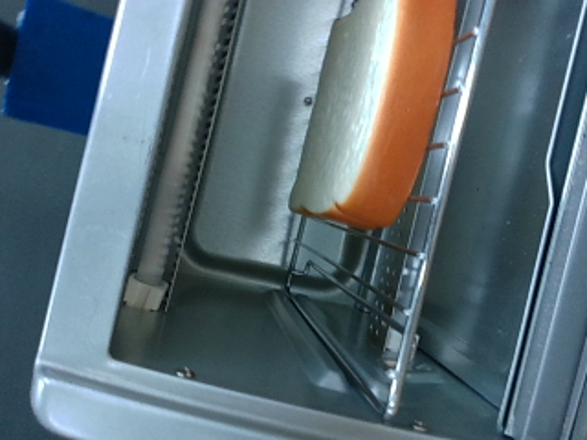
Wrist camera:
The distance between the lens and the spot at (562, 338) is 0.184 meters.
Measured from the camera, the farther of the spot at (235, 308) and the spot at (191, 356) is the spot at (235, 308).
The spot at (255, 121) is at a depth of 0.393 meters.
